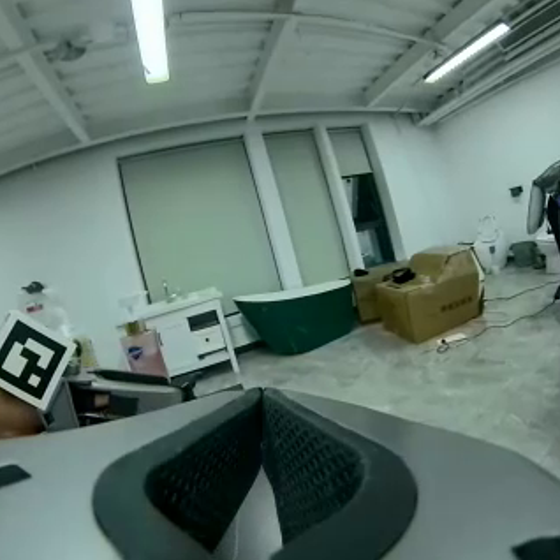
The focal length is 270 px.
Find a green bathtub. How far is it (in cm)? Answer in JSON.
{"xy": [294, 323], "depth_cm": 247.0}
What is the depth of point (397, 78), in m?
2.660
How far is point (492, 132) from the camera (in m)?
2.883
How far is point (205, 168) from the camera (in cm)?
308.0
